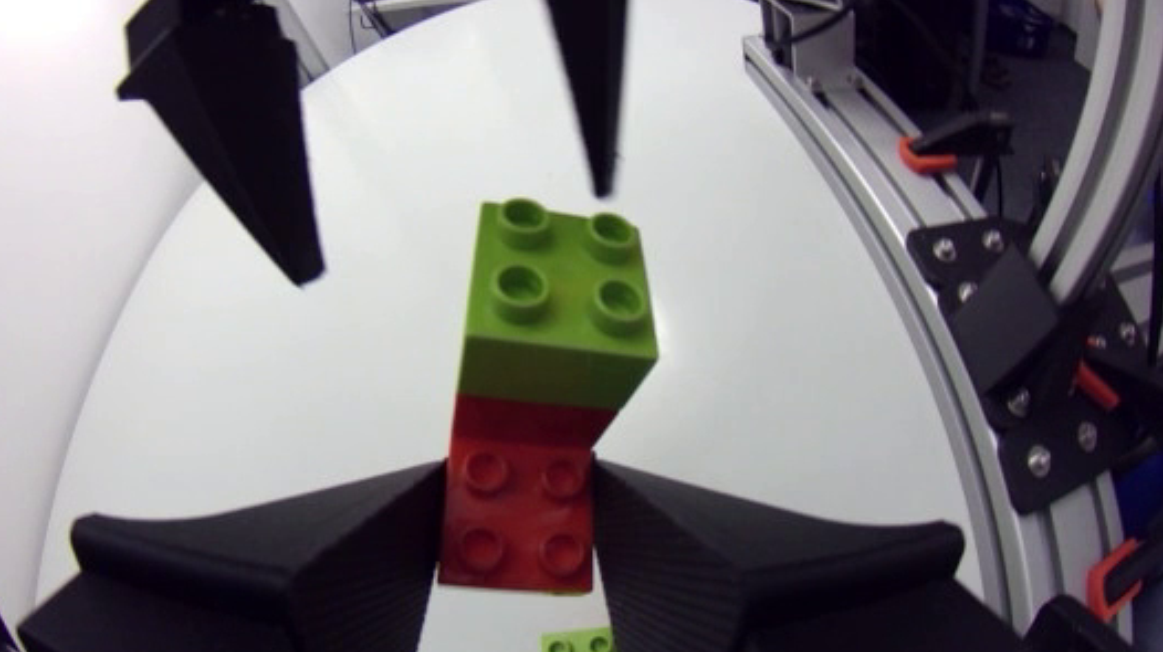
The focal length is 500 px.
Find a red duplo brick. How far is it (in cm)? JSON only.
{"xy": [520, 485], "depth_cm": 10.0}
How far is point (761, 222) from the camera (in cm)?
29.2
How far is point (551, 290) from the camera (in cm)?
8.0
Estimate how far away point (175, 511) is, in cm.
32.6
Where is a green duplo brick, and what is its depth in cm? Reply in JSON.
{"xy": [560, 330], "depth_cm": 7.6}
